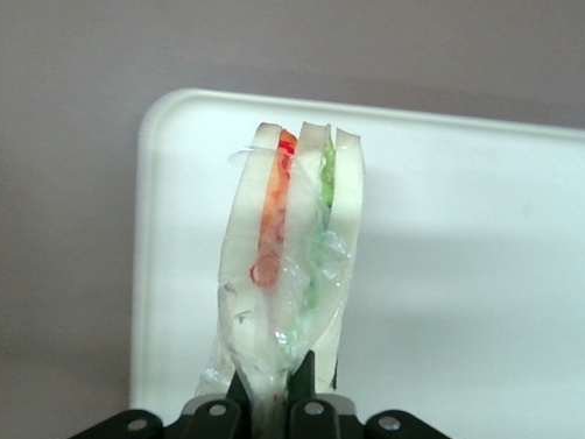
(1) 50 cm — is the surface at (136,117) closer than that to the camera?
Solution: Yes.
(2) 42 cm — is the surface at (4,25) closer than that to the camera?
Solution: Yes.
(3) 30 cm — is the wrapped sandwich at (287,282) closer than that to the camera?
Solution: Yes.
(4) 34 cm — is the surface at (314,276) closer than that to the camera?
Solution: Yes.
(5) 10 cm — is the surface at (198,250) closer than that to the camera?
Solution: No.
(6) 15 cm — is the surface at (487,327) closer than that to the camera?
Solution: No.
